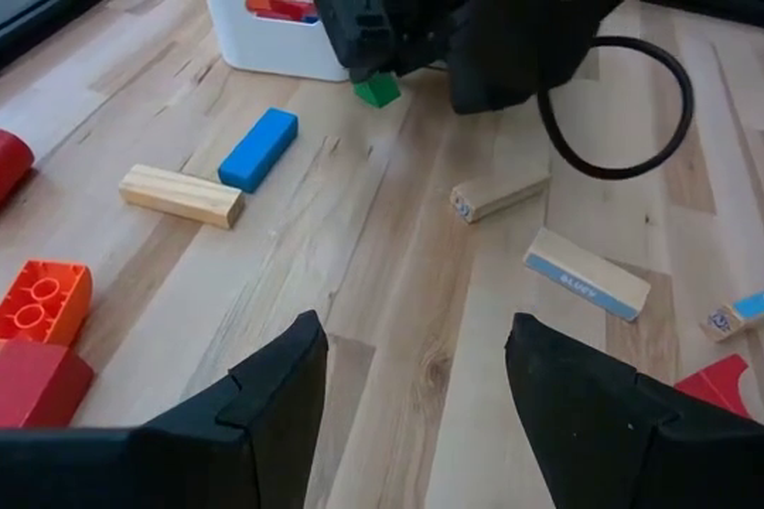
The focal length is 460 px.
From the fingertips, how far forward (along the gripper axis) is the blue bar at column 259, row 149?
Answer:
23.4 centimeters or so.
